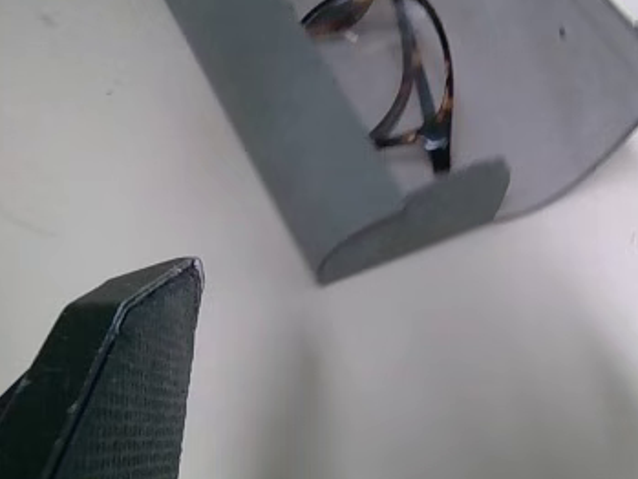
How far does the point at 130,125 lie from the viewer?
0.195m

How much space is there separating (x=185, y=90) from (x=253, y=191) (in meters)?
0.039

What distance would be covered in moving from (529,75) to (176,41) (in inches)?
4.43

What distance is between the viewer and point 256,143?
0.187 meters

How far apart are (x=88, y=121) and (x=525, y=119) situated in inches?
5.16

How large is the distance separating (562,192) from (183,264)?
149 millimetres

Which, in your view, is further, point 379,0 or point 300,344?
point 379,0

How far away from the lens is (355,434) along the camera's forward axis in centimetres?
16.4

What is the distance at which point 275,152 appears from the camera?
0.183 meters

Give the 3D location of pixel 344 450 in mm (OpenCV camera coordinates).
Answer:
(6, 48, 161)

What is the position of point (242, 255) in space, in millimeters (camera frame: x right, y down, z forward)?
(-19, 4, 181)

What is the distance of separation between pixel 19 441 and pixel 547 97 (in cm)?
20.2

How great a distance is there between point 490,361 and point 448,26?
0.119 m

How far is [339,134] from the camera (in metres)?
0.175

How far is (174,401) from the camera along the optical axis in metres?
0.090

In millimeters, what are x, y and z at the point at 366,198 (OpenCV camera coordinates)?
(12, -10, 170)

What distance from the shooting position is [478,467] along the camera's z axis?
0.542ft

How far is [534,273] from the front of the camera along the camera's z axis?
0.197 meters

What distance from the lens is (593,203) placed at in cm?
21.6

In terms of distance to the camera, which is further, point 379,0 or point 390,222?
point 379,0
